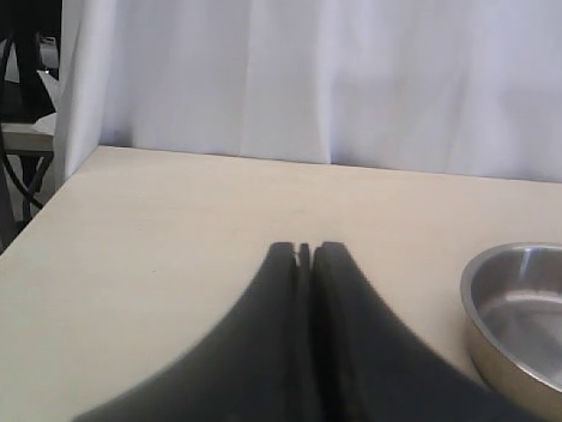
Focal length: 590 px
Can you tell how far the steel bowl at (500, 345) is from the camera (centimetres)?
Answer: 36.2
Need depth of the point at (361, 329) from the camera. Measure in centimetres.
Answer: 8.5
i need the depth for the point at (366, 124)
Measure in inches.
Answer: 27.0
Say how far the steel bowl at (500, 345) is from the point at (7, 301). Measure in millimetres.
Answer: 354
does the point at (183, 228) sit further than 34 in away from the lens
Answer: No.
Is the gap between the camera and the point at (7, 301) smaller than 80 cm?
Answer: Yes.
